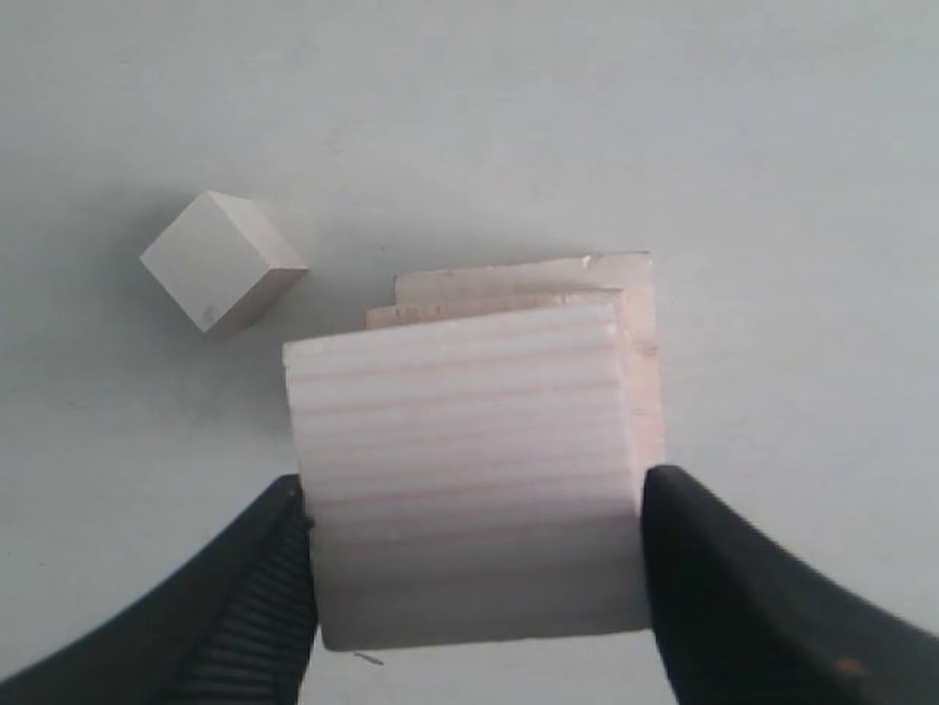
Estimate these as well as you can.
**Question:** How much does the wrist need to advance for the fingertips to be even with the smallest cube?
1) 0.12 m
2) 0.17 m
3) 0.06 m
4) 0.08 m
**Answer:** 2

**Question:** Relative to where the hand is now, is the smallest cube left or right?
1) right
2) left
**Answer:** 2

